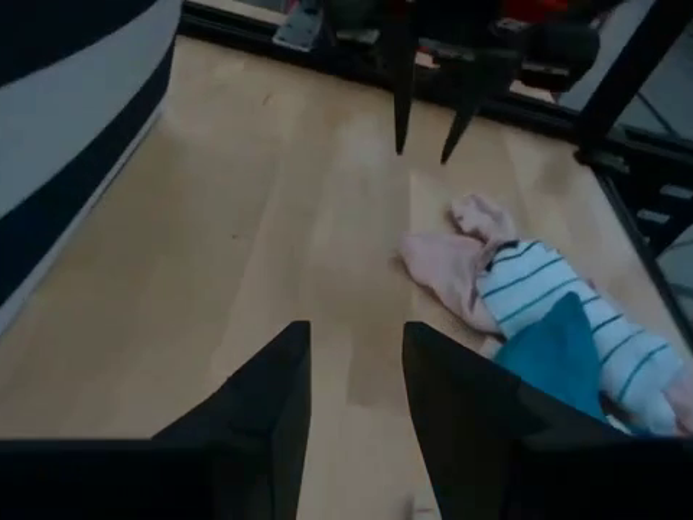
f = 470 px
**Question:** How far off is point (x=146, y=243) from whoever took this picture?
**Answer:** 33.3 cm

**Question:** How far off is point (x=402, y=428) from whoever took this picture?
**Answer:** 28.5 cm

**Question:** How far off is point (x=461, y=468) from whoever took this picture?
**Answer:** 7.7 cm

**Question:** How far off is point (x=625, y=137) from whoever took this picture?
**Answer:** 66.6 cm

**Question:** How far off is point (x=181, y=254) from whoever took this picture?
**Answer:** 33.4 cm

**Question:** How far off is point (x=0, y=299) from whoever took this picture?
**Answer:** 23.5 cm

